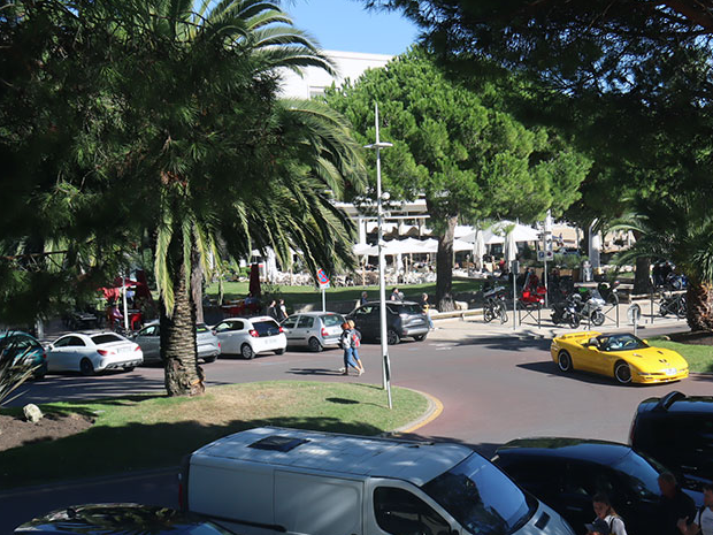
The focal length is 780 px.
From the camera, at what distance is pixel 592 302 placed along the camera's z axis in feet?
96.0

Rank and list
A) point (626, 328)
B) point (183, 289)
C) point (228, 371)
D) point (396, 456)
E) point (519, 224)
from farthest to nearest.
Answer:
point (519, 224)
point (626, 328)
point (228, 371)
point (183, 289)
point (396, 456)

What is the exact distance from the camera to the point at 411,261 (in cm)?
6793

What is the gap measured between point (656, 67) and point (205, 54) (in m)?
5.67

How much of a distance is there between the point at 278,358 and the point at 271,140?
20537mm

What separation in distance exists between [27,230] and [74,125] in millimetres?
927

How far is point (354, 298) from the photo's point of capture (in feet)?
145

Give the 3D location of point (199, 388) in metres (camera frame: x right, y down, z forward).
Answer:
(-3.48, 2.68, 17.52)

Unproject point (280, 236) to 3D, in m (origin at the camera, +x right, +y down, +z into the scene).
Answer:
(-1.72, -0.71, 17.67)

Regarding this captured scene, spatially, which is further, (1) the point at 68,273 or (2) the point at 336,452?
(2) the point at 336,452

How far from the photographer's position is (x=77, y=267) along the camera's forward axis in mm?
6463

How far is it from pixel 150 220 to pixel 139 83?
1.12m

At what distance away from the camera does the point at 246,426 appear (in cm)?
1529

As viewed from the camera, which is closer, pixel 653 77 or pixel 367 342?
pixel 653 77

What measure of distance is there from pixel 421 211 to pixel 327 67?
137 ft

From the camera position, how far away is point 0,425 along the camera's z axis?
1543cm

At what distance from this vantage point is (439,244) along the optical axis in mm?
35911

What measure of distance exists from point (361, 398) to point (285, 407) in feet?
6.55

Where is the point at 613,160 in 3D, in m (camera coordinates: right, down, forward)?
(3.07, -1.28, 9.11)

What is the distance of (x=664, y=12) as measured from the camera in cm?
842

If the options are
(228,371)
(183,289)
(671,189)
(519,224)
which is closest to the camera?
(671,189)

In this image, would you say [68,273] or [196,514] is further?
[196,514]

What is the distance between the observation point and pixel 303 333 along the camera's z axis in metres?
28.4
